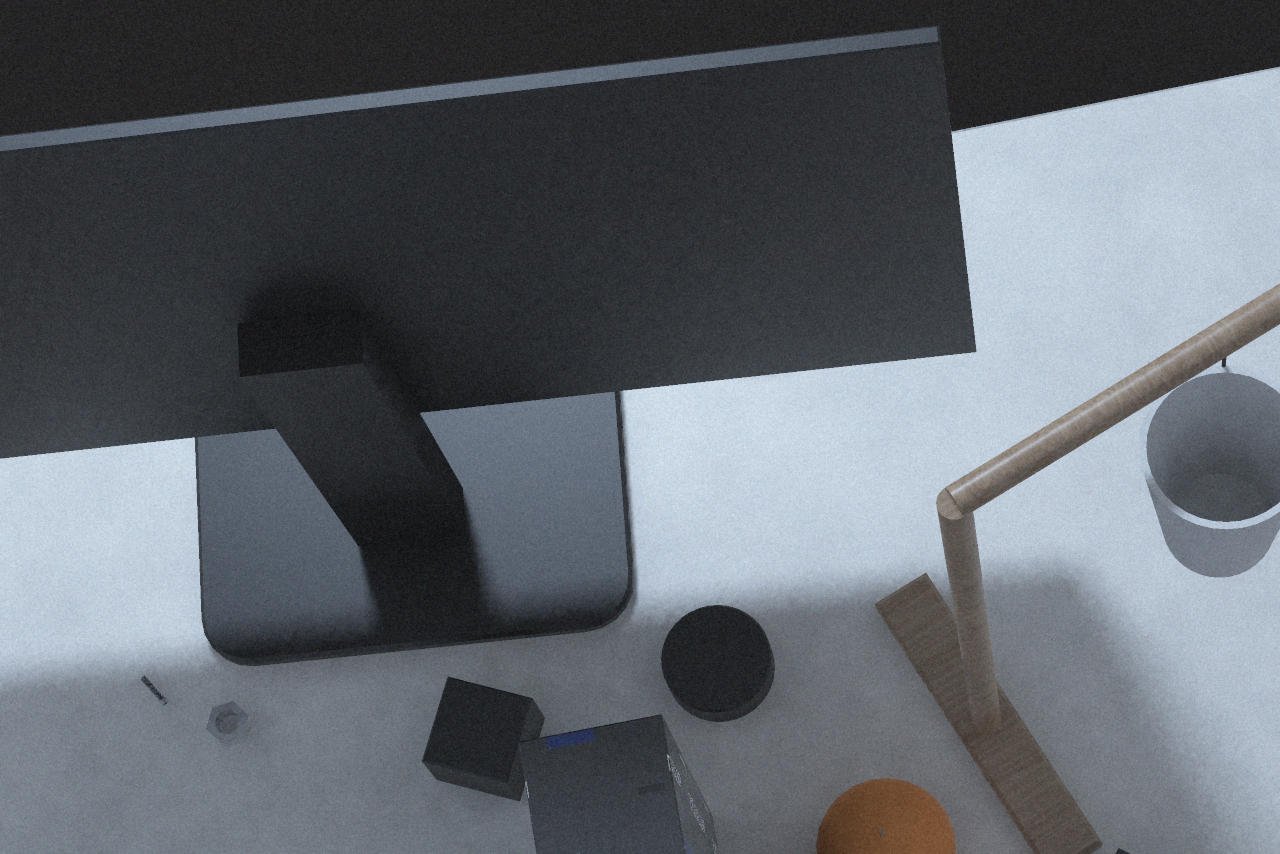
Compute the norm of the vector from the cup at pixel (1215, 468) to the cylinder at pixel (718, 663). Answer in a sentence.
The distance of the cup at pixel (1215, 468) from the cylinder at pixel (718, 663) is about 0.33m.

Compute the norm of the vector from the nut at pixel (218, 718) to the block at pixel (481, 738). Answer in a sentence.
The distance of the nut at pixel (218, 718) from the block at pixel (481, 738) is about 0.15m.

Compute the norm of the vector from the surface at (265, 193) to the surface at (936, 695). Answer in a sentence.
The distance of the surface at (265, 193) from the surface at (936, 695) is about 0.49m.

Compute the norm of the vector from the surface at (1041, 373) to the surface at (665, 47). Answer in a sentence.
The distance of the surface at (1041, 373) from the surface at (665, 47) is about 0.51m.

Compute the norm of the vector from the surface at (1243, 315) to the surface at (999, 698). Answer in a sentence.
The distance of the surface at (1243, 315) from the surface at (999, 698) is about 0.40m.

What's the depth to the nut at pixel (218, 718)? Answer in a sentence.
The nut at pixel (218, 718) is at a depth of 1.88m.

